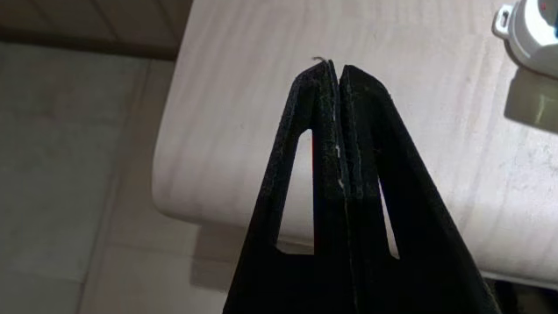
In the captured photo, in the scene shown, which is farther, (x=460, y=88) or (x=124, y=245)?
(x=124, y=245)

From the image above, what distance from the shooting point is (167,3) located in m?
0.947

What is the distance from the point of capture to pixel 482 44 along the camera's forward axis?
1.097ft

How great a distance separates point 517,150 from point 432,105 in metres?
0.053

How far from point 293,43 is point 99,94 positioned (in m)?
0.905

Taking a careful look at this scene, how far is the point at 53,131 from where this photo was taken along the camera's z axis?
3.808ft

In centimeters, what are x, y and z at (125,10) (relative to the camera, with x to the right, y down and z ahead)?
(-27.3, -25.9, 99.5)

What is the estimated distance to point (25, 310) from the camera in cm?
112.2

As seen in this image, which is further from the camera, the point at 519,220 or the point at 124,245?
the point at 124,245

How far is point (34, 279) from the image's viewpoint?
112.7 centimetres

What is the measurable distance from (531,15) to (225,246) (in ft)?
2.856

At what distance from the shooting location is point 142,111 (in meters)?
1.150

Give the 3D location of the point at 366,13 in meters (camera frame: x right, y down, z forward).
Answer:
(0.054, -0.088, 0.344)

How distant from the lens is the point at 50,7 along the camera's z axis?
3.386 feet

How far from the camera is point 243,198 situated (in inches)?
12.93

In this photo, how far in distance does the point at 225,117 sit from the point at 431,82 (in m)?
0.122

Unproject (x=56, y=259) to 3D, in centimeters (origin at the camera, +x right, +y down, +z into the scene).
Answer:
(-43.0, 19.6, 112.9)

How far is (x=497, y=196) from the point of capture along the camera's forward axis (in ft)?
1.034

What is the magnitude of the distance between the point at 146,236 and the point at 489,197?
0.896 meters

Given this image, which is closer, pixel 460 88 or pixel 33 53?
pixel 460 88

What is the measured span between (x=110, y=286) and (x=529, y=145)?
37.61 inches
